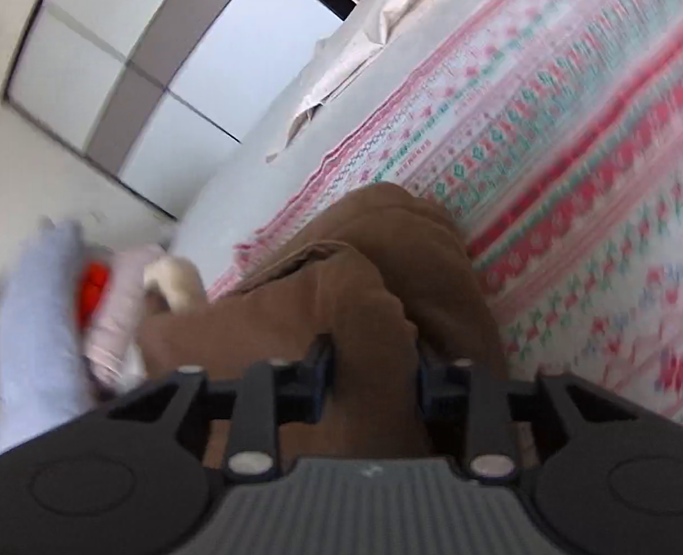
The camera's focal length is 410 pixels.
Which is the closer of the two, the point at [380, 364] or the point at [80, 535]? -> The point at [80, 535] is closer to the camera.
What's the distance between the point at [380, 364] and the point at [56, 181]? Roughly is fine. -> Somewhere around 2518mm.
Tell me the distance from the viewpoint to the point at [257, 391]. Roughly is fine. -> Approximately 85mm.
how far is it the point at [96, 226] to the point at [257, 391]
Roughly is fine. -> Close to 2391mm.
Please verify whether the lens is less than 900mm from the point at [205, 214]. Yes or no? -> no
